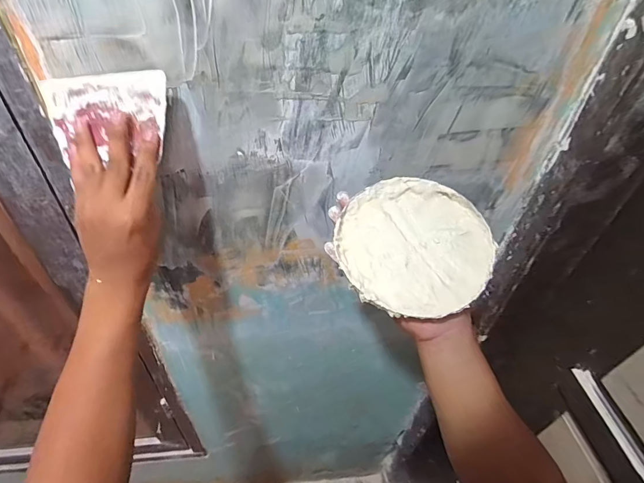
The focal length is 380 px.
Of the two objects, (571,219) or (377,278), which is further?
(571,219)

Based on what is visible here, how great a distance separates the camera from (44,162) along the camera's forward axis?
40.9cm

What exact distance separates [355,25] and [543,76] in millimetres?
211

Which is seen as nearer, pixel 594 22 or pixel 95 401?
pixel 95 401

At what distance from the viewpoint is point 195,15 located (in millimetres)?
330

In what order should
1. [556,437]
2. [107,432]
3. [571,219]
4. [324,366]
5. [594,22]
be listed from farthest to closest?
[324,366] → [556,437] → [571,219] → [594,22] → [107,432]

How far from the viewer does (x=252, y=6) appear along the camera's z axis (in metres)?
0.332

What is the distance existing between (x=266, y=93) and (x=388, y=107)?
133mm

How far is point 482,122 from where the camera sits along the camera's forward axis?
0.448 m

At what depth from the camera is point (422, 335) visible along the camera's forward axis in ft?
1.223

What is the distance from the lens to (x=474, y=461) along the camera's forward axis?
0.400 meters

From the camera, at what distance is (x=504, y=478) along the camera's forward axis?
0.395 m

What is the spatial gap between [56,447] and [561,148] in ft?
2.009

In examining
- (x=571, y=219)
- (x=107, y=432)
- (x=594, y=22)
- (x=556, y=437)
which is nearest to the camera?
(x=107, y=432)

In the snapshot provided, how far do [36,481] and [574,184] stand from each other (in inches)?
24.23

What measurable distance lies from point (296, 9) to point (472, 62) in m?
0.185

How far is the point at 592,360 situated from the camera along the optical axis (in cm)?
57.0

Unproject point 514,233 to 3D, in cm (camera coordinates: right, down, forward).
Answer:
(27.4, -1.2, 56.5)

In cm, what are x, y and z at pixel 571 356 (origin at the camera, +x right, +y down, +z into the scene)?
(36.7, 17.1, 59.2)

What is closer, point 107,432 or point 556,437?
point 107,432

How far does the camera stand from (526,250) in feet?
1.824

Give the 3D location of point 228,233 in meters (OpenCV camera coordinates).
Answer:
(-0.130, -0.011, 0.509)

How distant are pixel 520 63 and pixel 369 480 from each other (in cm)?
143.2
